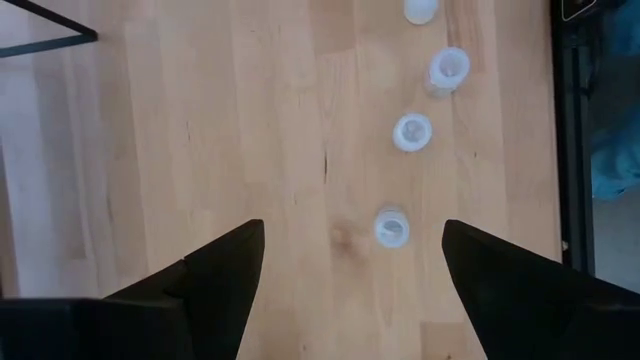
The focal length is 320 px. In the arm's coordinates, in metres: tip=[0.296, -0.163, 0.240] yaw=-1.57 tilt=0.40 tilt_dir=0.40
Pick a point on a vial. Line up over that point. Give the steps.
Vial: at (450, 68)
Going straight down, the gripper lands at: (369, 204)
Error right in the picture ≈ 0.072 m
Error up in the picture ≈ 0.121 m
Picture right, in the arm's axes = (cos(yaw), sin(yaw)) = (cos(-1.57), sin(-1.57)) = (0.001, -1.000)
Picture up, in the arm's axes = (-sin(yaw), cos(yaw)) = (1.000, 0.001)
Move = error right · picture right + error up · picture up = 0.072 · (0.001, -1.000) + 0.121 · (1.000, 0.001) = (0.121, -0.072) m
Goal = tip + move = (0.296, -0.163) + (0.121, -0.072) = (0.417, -0.235) m
Length of the move = √(0.121² + (-0.072)²) = 0.141 m
Lined up before moving (within 0.02 m)? 0.141 ≥ 0.02, so no
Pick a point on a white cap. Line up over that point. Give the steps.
White cap: at (412, 130)
Going straight down, the gripper lands at: (369, 204)
Error right in the picture ≈ 0.040 m
Error up in the picture ≈ 0.069 m
Picture right, in the arm's axes = (cos(yaw), sin(yaw)) = (cos(-1.57), sin(-1.57)) = (0.001, -1.000)
Picture up, in the arm's axes = (-sin(yaw), cos(yaw)) = (1.000, 0.001)
Move = error right · picture right + error up · picture up = 0.040 · (0.001, -1.000) + 0.069 · (1.000, 0.001) = (0.069, -0.040) m
Goal = tip + move = (0.296, -0.163) + (0.069, -0.040) = (0.365, -0.203) m
Length of the move = √(0.069² + (-0.040)²) = 0.080 m
Lined up before moving (within 0.02 m)? 0.080 ≥ 0.02, so no
